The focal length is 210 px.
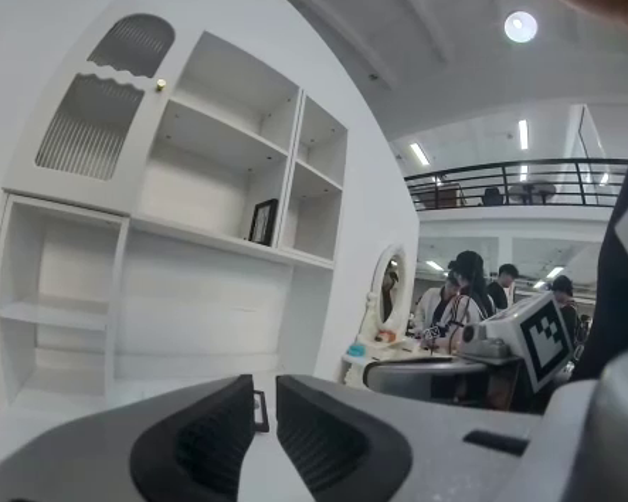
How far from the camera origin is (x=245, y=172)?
79.4 centimetres

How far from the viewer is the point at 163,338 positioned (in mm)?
580

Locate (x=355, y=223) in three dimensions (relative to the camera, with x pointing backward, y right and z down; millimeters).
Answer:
(-1408, 266, -179)

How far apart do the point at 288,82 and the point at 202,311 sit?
919mm

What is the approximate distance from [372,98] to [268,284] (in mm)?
5183

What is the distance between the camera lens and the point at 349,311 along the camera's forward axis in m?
1.386

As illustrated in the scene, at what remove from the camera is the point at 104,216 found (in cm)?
30.9

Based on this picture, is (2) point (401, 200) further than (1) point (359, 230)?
Yes

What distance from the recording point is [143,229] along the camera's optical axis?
49.2cm

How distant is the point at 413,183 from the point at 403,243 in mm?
3691

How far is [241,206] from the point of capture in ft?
2.667

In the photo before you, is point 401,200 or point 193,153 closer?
point 193,153

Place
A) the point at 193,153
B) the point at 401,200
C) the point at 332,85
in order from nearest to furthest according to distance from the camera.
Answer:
1. the point at 193,153
2. the point at 332,85
3. the point at 401,200

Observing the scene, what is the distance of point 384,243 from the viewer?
1756mm

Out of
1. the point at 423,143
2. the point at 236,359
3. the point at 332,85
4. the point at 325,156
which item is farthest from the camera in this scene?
the point at 423,143

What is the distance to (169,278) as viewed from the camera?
0.610m

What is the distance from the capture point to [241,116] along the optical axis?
32.21 inches

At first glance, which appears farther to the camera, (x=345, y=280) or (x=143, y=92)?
(x=345, y=280)

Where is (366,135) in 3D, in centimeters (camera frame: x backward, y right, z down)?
(-160.7, 42.7, -89.0)

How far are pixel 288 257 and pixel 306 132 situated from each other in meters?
0.669

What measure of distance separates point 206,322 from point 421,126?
5.547 meters

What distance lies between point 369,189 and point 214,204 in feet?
3.840

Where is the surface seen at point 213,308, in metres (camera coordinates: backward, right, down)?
(-0.725, -0.375, 0.216)
